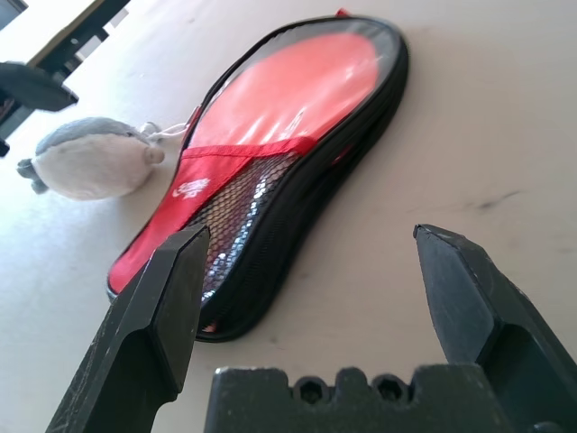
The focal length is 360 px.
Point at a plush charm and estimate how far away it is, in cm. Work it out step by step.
Position in the image: (95, 158)
Opposite edges: (88, 199), (98, 117)
Apparent size = sqrt((98 - 88)**2 + (199 - 117)**2) = 83 px
Real size ~ 6.8 cm
Depth = focal length * real size / apparent size = 360 * 6.8 / 83 = 29.5 cm
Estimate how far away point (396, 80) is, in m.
0.216
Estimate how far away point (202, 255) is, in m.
0.112
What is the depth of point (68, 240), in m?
0.320
